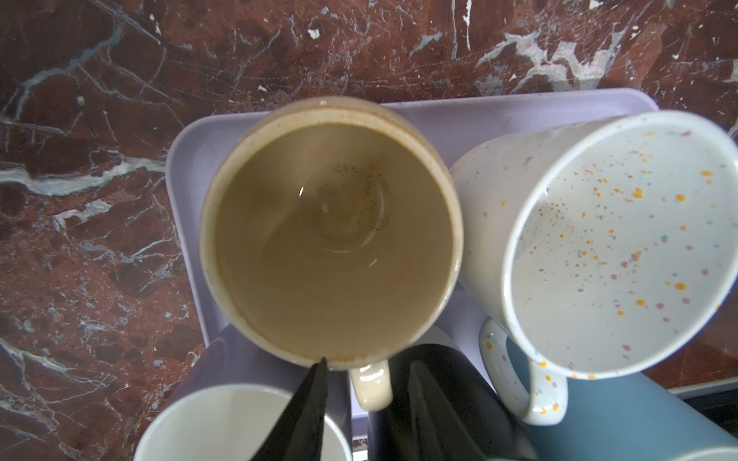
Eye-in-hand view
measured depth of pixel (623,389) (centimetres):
12.4
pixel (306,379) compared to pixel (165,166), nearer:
pixel (306,379)
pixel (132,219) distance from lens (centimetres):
16.5
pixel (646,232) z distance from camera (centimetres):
11.4
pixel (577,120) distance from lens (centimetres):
16.9
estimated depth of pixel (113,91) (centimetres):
14.9
